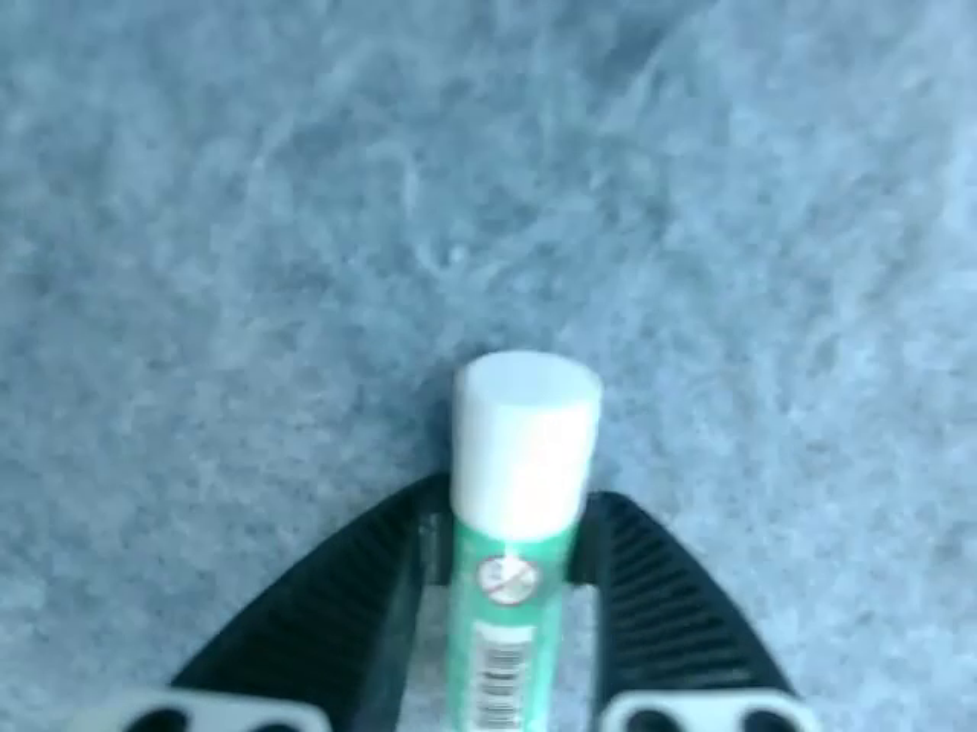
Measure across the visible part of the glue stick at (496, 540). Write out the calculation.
True size ≈ 1.9 cm
Endpoints: (455, 539), (571, 544)
Size in the image = sqrt((571 - 455)^2 + (544 - 539)^2) = 116 px
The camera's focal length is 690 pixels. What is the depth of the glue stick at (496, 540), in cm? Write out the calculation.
Distance = focal length * true size / size in the image = 690 * 1.9 / 116 = 11.3 cm
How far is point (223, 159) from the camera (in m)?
0.107
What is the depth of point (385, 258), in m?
0.113
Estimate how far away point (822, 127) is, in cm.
10.1
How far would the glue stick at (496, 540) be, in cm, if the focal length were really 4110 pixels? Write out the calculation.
Distance = focal length * true size / size in the image = 4110 * 1.9 / 116 = 67.3 cm
